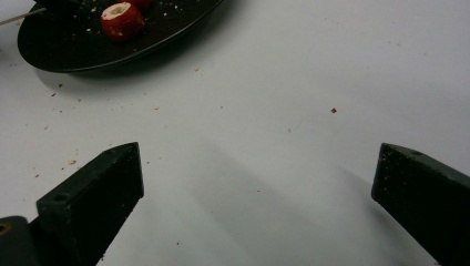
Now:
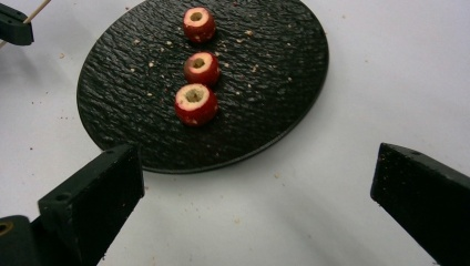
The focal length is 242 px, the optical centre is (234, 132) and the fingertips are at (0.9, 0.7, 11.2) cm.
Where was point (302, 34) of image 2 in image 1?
out of view
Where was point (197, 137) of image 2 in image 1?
[124, 47]
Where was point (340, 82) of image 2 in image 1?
out of view
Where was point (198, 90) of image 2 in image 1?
[123, 7]
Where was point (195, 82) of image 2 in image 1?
[121, 2]
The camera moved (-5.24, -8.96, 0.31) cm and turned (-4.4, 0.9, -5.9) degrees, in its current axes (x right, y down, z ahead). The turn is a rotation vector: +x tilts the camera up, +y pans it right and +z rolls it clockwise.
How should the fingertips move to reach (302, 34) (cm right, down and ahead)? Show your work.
Same point in image 1: out of view, so can't triangulate
Depth: about 19.8 cm
Right of the camera = (x - centre x) * depth / focal length = (302 - 234) * 19.8 / 242 = 5.6 cm
Down from the camera = (y - centre y) * depth / focal length = (34 - 132) * 19.8 / 242 = -8.0 cm
From the fingertips = (right, down, depth) - fingertips = (5.6, -8.0, 19.8) - (0.9, 0.7, 11.2) = (4.7, -8.7, 8.6) cm
Between the fingers? no
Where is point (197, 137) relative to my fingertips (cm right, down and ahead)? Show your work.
Same point in image 1: (124, 47)
Lens distortion: small
With the camera's turn undone = (124, 47) rotated by (4.4, -0.9, 5.9) degrees = (126, 13)
Parallax in y = 13 - 137 = -124 px
Pixels from centre = 13 - 132 = -119 px
Depth = (focal length * move down - pixels from centre * move ahead) / parallax = (242 * (-8.96) - (-119) * 0.31) / (-124) = (-2168.32 - (-36.89)) / (-124) = -2131.43 / (-124) = 17.2 cm
Right of the camera = (x - centre x) * depth / focal length = (197 - 234) * 17.2 / 242 = -2.6 cm
Down from the camera = (y - centre y) * depth / focal length = (137 - 132) * 17.2 / 242 = 0.4 cm
From the fingertips = (right, down, depth) - fingertips = (-2.6, 0.4, 17.2) - (0.9, 0.7, 11.2) = (-3.5, -0.3, 6.0) cm
Between the fingers? no
